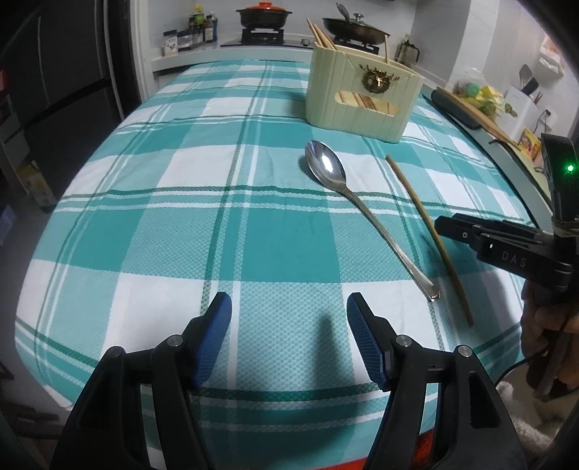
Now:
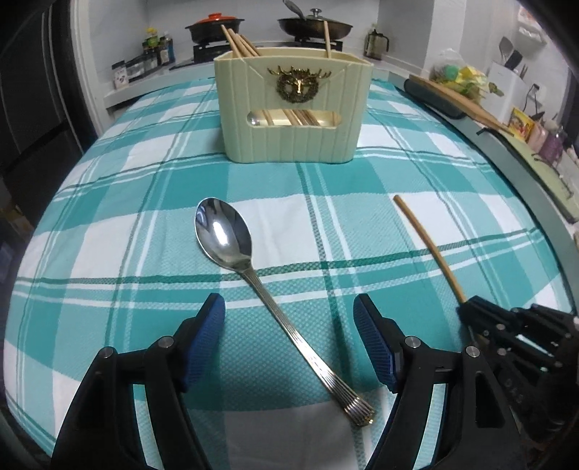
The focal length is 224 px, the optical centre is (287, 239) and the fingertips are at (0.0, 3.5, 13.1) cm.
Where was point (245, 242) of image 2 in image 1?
[343, 173]
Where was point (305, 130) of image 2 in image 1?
[373, 113]
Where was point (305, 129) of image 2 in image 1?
[373, 112]
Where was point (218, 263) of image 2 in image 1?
[323, 184]
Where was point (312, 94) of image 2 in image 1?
[384, 89]
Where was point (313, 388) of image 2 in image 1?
[400, 268]
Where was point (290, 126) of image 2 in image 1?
[362, 108]
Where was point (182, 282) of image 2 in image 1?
[294, 193]
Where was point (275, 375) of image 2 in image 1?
[375, 257]
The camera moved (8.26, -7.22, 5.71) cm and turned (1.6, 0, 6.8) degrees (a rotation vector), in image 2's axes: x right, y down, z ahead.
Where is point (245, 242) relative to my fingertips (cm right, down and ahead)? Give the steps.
Match in image 1: (343, 173)
Lens distortion: small
With the camera's turn undone = (343, 173) rotated by (-1.6, 0, -6.8) degrees = (335, 174)
Shift in x = 335 - 245 = 90 px
Pixels from centre = 335 - 287 = 48 px
Depth = (focal length · move right - pixels from centre · move ahead) / shift = (224 · 8.26 - 48 · 5.71) / 90 = (1850.24 - 274.08) / 90 = 1576.16 / 90 = 17.5 cm
Right of the camera = (x - centre x) · depth / focal length = (245 - 287) · 17.5 / 224 = -3.3 cm
Down from the camera = (y - centre y) · depth / focal length = (242 - 239) · 17.5 / 224 = 0.2 cm
Offset = (right, down, depth) - fingertips = (-3.3, 0.2, 17.5) - (0.0, 3.5, 13.1) = (-3.3, -3.3, 4.4) cm
Between the fingers? no
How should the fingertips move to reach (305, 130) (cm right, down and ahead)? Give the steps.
Match in image 1: (373, 113)
Lens distortion: too large to triangulate
Depth by eye ≈ 21.4 cm
Right of the camera ≈ 1.9 cm
Down from the camera ≈ -11.4 cm
Offset = (right, down, depth) - fingertips = (1.9, -11.4, 21.4) - (0.0, 3.5, 13.1) = (1.9, -14.9, 8.3) cm
Between the fingers? no
